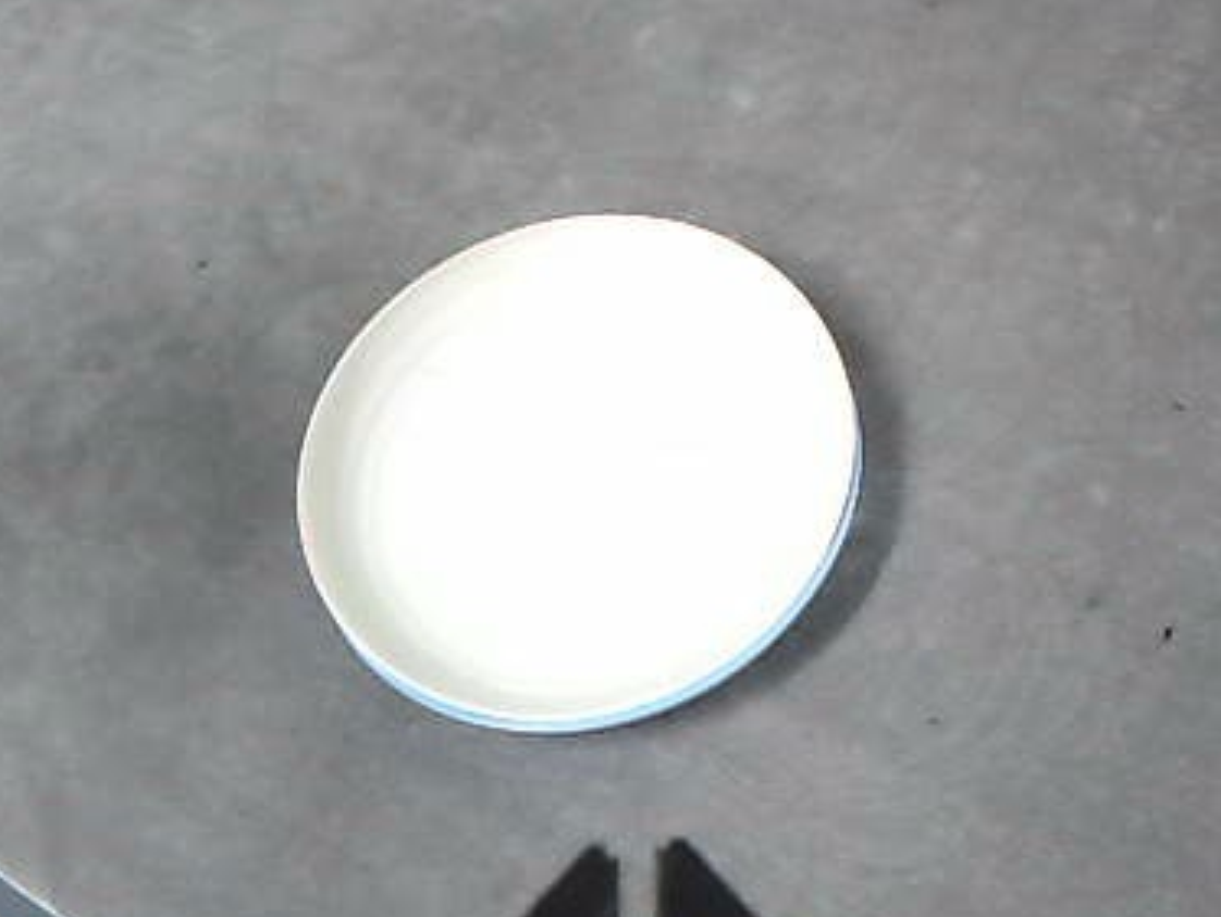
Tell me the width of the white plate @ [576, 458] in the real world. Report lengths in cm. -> 20.2 cm
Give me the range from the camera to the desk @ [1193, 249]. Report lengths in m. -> 0.536 m
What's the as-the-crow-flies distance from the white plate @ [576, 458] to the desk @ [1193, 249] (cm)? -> 23.7 cm
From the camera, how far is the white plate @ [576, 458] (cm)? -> 54.1 cm
